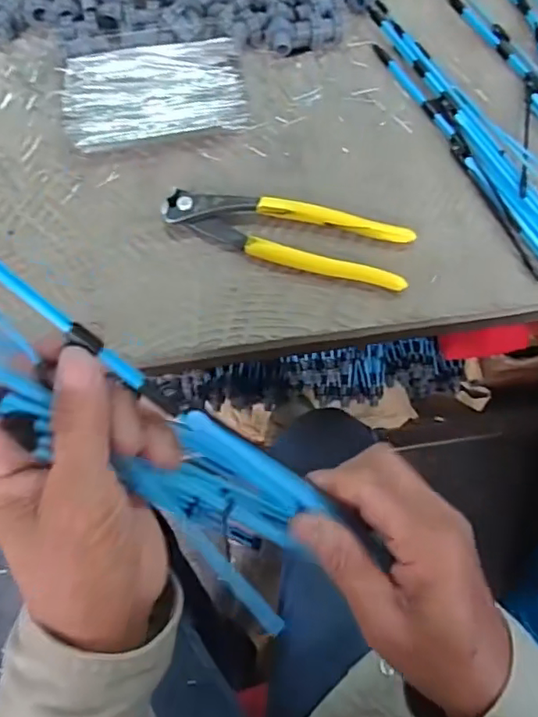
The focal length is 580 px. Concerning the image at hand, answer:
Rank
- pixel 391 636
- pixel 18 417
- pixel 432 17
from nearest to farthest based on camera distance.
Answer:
1. pixel 18 417
2. pixel 391 636
3. pixel 432 17

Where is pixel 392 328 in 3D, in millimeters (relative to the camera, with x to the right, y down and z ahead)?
(79, -20, 366)

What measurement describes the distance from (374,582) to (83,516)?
0.127 m

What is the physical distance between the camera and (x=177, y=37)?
0.424 m

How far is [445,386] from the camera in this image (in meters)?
0.996

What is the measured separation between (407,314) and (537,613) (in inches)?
29.55

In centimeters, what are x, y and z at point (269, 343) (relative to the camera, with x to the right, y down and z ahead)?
(0.0, -1.0, 36.4)

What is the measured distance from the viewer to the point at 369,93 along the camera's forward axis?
429 millimetres

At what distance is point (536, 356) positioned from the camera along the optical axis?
919mm

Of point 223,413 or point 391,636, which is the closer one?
point 391,636

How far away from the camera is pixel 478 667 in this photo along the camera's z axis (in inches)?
9.83

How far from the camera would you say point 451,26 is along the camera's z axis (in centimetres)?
44.6

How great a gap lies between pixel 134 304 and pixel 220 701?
1.152 ft

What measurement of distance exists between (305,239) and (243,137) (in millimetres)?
96

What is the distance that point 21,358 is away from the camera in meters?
0.239

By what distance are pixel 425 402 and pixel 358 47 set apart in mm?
761

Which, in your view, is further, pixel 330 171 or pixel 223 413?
pixel 223 413

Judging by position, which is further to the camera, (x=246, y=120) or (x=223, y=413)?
(x=223, y=413)

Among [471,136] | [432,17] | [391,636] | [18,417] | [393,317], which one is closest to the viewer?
[18,417]

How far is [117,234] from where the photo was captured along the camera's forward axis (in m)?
0.389

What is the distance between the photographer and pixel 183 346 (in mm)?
363

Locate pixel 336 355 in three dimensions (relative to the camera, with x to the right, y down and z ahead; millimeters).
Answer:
(95, -6, 802)

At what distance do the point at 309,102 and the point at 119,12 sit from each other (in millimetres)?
164
